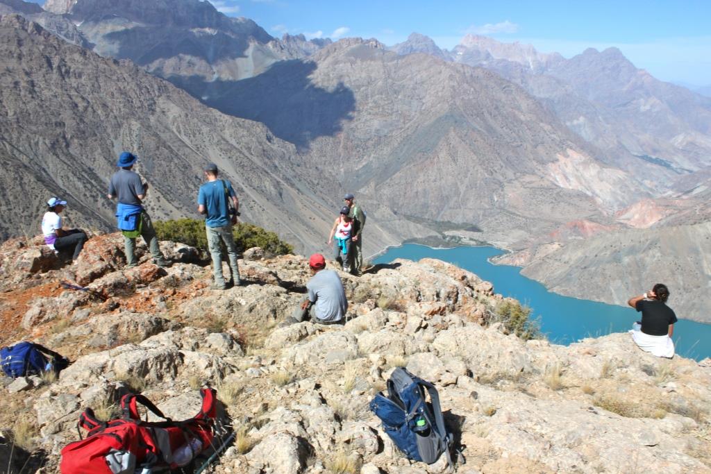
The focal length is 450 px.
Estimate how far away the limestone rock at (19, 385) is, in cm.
487.9
